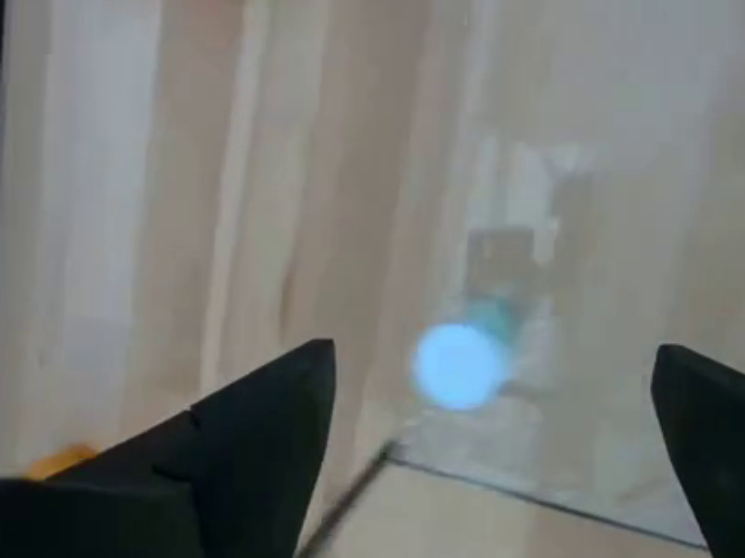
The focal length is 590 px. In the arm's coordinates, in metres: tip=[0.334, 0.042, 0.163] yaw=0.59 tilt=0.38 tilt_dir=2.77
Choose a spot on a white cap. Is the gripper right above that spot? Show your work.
White cap: pixel (460, 355)
Spot straight below the gripper: (540, 307)
Error right in the picture: about -0.020 m
Error up in the picture: about -0.008 m
Picture right, in the arm's axes = (cos(yaw), sin(yaw)) = (cos(0.59), sin(0.59)) = (0.831, 0.556)
Picture up, in the arm's axes = (-sin(yaw), cos(yaw)) = (-0.556, 0.831)
Move = error right * picture right + error up * picture up = -0.020 * (0.831, 0.556) + (-0.008) * (-0.556, 0.831) = (-0.012, -0.018) m
Target = tip + move = (0.334, 0.042) + (-0.012, -0.018) = (0.322, 0.024) m
Length of the move = sqrt((-0.012)^2 + (-0.018)^2) = 0.022 m
Lined up (within 0.02 m)? 0.022 >= 0.02, so no
